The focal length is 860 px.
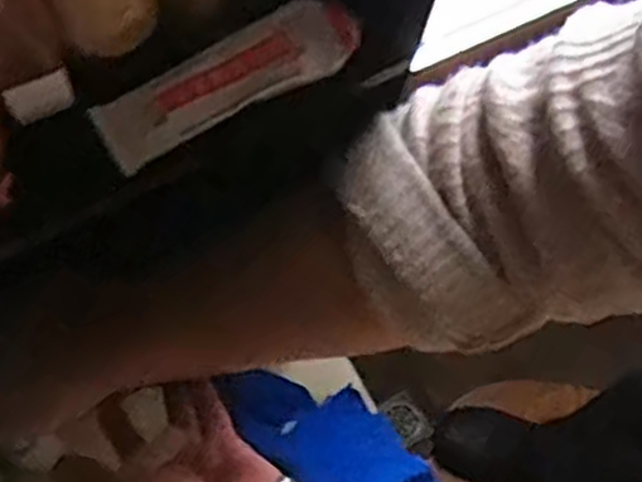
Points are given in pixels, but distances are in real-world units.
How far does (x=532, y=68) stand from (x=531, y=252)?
2.26 inches

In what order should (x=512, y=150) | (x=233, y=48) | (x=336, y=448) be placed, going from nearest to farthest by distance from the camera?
1. (x=512, y=150)
2. (x=233, y=48)
3. (x=336, y=448)

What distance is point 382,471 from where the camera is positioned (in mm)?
794

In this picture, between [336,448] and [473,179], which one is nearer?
[473,179]

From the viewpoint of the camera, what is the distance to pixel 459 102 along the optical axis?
0.925ft

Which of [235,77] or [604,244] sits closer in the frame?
[604,244]

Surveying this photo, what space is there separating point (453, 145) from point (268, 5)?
0.083 meters

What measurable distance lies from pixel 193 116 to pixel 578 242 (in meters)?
0.126

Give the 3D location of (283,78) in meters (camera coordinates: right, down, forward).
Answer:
(-0.012, -0.053, 0.281)

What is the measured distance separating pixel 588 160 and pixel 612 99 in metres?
0.018

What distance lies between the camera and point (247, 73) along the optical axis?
0.285 meters

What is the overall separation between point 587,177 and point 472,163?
0.132 ft

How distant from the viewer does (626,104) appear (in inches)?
9.12

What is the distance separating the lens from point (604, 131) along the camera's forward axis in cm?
23.8

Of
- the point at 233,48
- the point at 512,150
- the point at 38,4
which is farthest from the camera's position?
the point at 233,48

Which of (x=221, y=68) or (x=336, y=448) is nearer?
(x=221, y=68)

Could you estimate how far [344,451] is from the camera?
2.598 ft

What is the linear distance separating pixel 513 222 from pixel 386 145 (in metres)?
0.049

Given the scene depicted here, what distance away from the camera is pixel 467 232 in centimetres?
27.9

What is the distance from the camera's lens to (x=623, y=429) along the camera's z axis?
0.887m

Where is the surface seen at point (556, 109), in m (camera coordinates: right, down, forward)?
(0.067, -0.038, 0.250)

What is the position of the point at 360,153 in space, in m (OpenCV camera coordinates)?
(0.013, -0.030, 0.293)

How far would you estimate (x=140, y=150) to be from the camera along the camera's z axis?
275 mm
